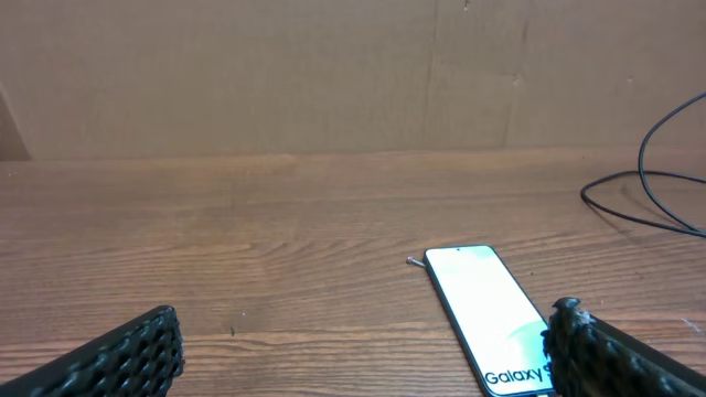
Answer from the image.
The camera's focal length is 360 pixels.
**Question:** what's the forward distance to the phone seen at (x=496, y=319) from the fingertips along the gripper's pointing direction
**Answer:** 0.150 m

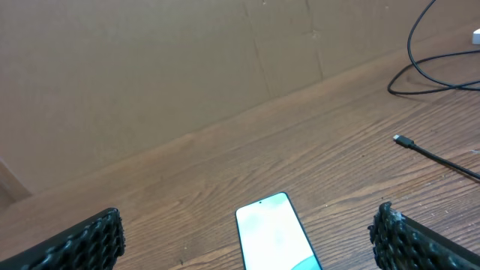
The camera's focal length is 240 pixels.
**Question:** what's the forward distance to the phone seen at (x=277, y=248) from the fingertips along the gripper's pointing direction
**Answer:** 0.114 m

